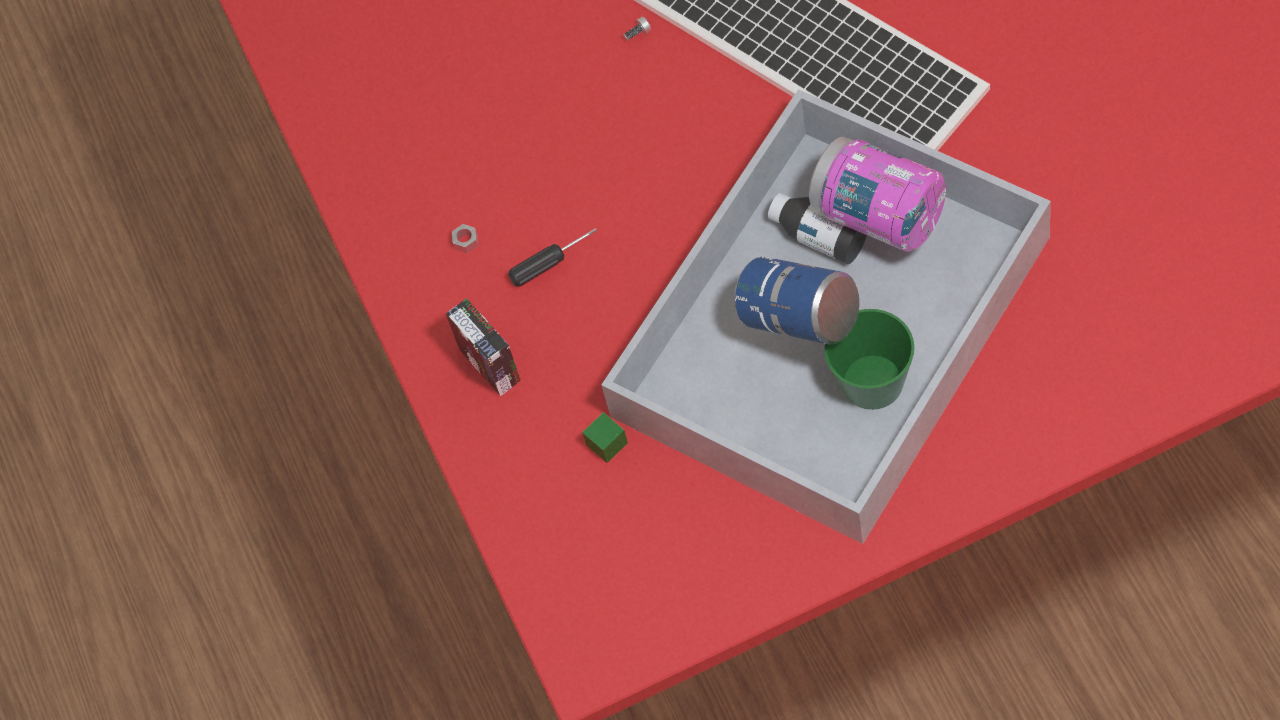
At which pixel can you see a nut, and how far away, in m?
[462,232], 2.964 m

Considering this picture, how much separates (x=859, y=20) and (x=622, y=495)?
613mm

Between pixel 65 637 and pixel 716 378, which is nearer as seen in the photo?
pixel 716 378

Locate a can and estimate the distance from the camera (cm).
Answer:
(797, 300), 272.1 cm

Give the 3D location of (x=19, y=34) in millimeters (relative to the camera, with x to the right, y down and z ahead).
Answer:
(-928, -487, 4094)

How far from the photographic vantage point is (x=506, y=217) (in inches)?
117.09

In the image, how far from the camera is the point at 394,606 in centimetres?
358.9

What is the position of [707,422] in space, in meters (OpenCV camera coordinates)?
(0.070, 0.065, 2.827)

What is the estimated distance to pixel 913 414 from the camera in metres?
2.723

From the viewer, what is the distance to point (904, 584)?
3.517 m

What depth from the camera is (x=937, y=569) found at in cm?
352.1

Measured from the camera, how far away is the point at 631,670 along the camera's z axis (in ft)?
8.905

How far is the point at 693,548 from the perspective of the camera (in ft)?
9.077

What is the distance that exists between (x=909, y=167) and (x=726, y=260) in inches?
9.36

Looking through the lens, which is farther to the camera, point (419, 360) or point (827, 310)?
point (419, 360)

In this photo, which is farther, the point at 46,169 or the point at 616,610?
the point at 46,169

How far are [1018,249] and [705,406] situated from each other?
0.359m

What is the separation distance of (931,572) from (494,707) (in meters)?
0.587

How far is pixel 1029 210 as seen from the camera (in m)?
2.839
